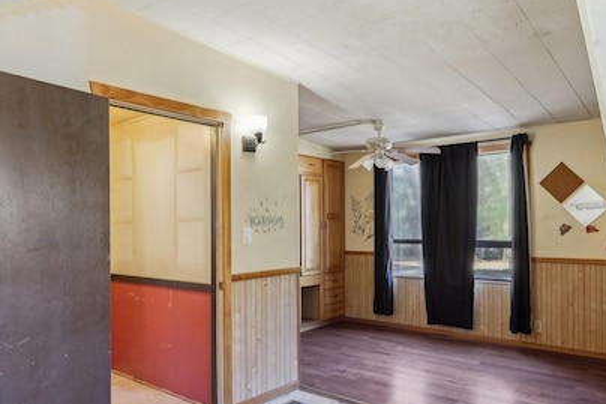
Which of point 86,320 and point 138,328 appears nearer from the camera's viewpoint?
point 86,320

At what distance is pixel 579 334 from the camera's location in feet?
15.0

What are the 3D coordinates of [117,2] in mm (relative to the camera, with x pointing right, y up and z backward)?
(-1000, 1076, -2610)

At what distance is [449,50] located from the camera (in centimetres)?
297

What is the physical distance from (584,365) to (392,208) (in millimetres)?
2856

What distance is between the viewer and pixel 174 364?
350 centimetres

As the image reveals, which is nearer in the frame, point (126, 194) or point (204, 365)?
point (204, 365)

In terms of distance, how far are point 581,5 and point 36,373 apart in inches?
107

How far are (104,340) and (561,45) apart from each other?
10.4 ft

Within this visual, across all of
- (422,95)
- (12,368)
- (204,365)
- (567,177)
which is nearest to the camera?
(12,368)

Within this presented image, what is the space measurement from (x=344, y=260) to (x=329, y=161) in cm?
144

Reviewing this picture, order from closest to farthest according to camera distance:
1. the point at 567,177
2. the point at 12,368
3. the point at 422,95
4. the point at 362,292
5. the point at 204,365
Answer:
1. the point at 12,368
2. the point at 204,365
3. the point at 422,95
4. the point at 567,177
5. the point at 362,292

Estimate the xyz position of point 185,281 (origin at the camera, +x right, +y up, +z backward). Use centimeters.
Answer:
(-88, -61, -345)

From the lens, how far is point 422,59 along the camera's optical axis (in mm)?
3140

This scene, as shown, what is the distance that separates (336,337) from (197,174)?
298 cm

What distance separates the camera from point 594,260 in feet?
14.9

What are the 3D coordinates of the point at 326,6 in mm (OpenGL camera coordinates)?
(130, 1033, -2504)

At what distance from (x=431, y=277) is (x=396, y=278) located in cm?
58

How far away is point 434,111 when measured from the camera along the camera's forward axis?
4.41 m

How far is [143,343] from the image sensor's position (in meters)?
3.78

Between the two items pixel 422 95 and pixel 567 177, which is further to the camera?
pixel 567 177

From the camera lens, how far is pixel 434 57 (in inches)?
122

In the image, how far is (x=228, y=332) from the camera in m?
3.15
